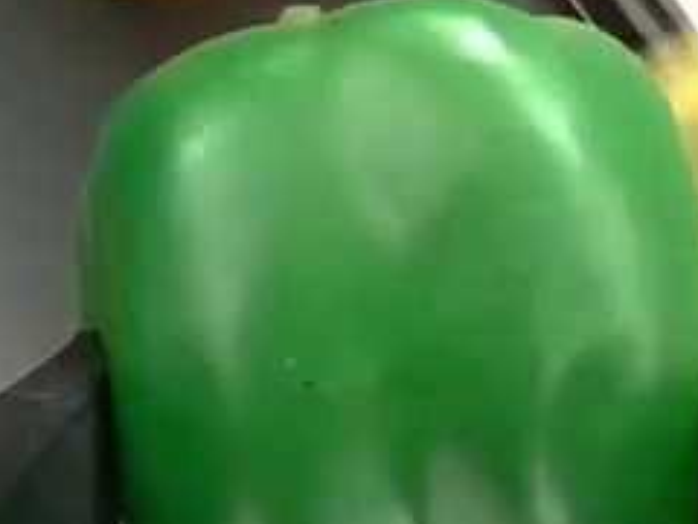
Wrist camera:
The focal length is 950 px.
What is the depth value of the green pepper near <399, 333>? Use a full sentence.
The scene depth at the green pepper near <399, 333> is 3.3 in.
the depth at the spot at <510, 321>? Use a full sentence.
Along the camera's viewing axis, the spot at <510, 321> is 3.3 in out.
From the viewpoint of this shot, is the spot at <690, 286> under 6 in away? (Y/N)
Y
